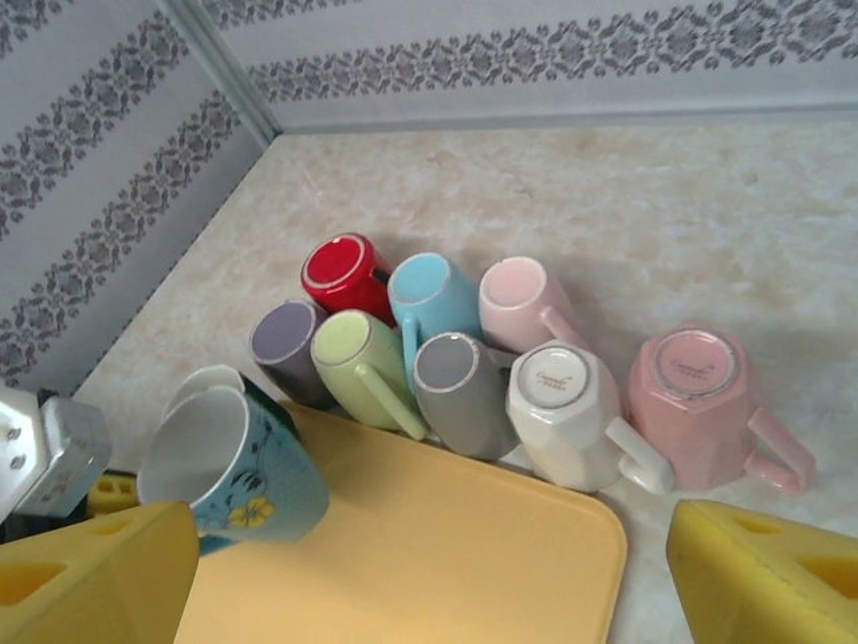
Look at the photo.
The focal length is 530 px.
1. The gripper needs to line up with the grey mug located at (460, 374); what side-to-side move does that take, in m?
0.02 m to the right
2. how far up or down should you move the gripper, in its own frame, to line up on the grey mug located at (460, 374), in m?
0.12 m down
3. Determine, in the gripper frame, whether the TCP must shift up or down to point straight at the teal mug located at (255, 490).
down
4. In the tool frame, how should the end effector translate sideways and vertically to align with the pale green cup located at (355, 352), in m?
0.06 m to the left, then 0.13 m down
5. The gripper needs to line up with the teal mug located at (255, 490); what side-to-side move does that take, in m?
0.10 m to the left
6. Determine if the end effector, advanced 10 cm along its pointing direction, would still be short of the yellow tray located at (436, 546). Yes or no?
yes
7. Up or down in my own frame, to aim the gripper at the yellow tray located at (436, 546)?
down
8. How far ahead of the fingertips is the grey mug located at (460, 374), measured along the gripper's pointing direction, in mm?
256 mm
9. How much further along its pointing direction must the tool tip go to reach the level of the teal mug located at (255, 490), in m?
0.16 m
